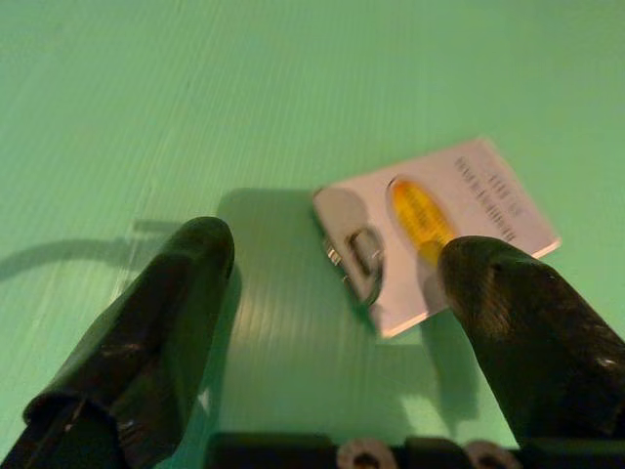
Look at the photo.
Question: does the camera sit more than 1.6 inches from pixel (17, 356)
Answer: yes

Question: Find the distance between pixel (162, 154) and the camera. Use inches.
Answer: 5 inches

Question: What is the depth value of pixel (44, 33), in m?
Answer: 0.15 metres

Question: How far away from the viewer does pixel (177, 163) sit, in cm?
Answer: 13 centimetres

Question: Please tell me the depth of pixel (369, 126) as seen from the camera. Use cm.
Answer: 14 centimetres

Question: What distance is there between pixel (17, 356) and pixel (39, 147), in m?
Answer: 0.07 metres

